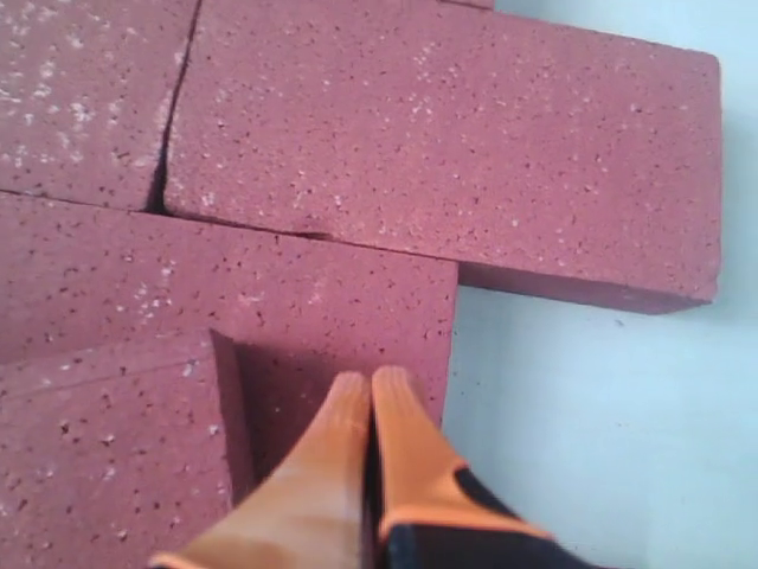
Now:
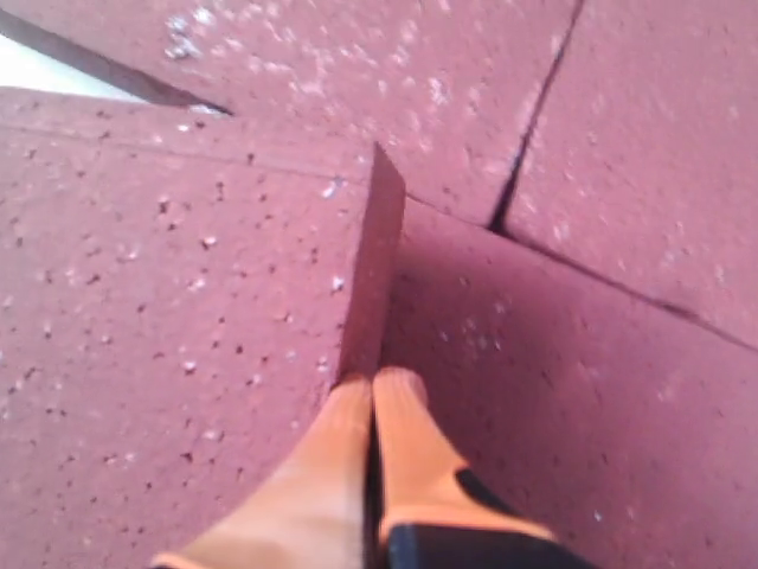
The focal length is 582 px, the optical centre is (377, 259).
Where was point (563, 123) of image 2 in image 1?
[193, 116]
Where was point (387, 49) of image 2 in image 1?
[29, 87]
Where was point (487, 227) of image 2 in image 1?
[143, 210]
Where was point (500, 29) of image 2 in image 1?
[127, 55]
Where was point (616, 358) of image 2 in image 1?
[272, 285]
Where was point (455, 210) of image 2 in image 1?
[113, 203]
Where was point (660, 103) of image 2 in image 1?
[265, 87]
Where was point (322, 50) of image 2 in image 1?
out of view
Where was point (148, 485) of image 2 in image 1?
out of view
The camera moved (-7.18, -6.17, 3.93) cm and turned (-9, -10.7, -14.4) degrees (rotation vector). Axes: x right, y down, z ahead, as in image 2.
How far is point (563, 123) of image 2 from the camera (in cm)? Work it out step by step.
Same point in image 1: (193, 116)
Lens distortion: small
Without the rotation = (193, 116) rotated by (9, 10.7, 14.4) degrees = (352, -7)
Disparity in x = 352 - 563 = -211 px
Pixels from centre = 352 - 377 = -25 px
Depth = (focal length × move right - pixels from centre × move ahead) / disparity = (582 × (-7.18) - (-25) × 3.93) / (-211) = (-4178.76 - (-98.25)) / (-211) = -4080.51 / (-211) = 19.3 cm
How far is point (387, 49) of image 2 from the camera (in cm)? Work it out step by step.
Same point in image 1: (29, 87)
Lens distortion: small
Without the rotation = (29, 87) rotated by (9, 10.7, 14.4) degrees = (206, -67)
Disparity in x = 206 - 387 = -181 px
Pixels from centre = 206 - 377 = -171 px
Depth = (focal length × move right - pixels from centre × move ahead) / disparity = (582 × (-7.18) - (-171) × 3.93) / (-181) = (-4178.76 - (-672.03)) / (-181) = -3506.73 / (-181) = 19.4 cm
